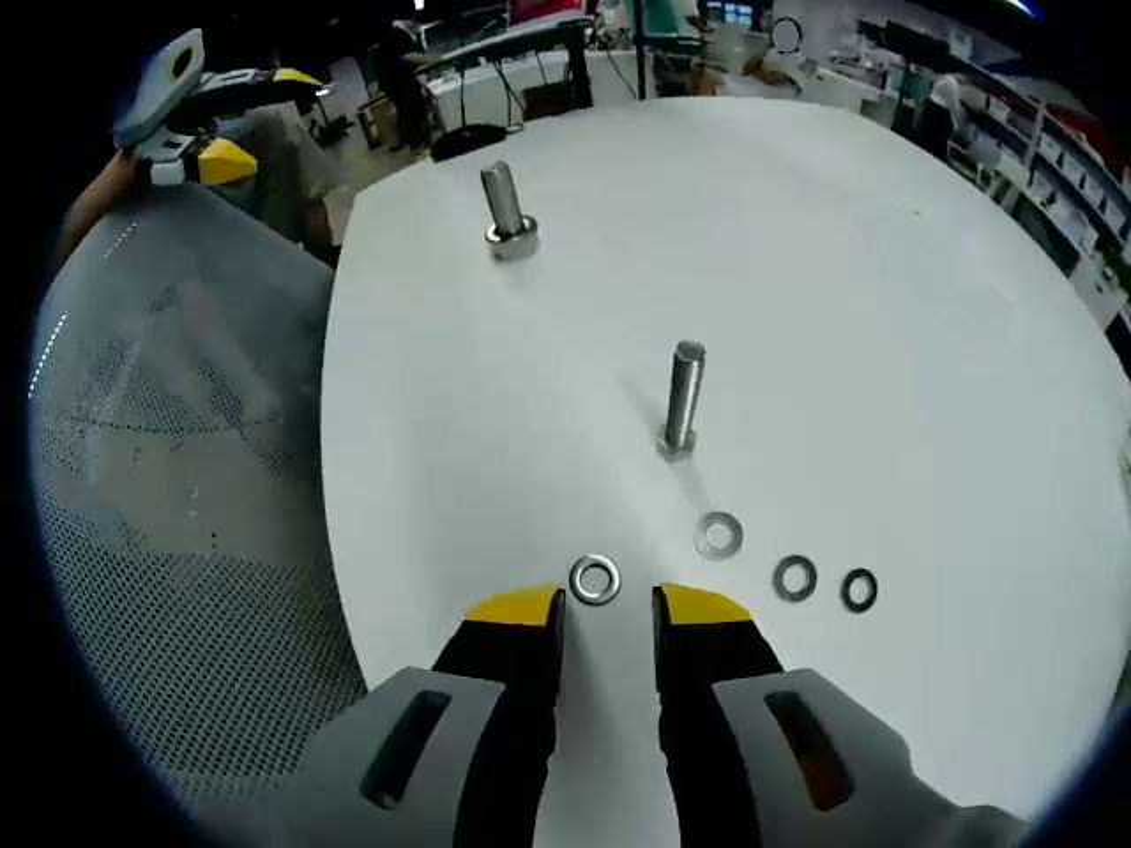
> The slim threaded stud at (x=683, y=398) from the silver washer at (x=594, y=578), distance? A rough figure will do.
about 77 millimeters
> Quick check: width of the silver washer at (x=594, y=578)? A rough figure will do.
about 20 millimeters
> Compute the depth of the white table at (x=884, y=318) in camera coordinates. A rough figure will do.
about 192 millimeters
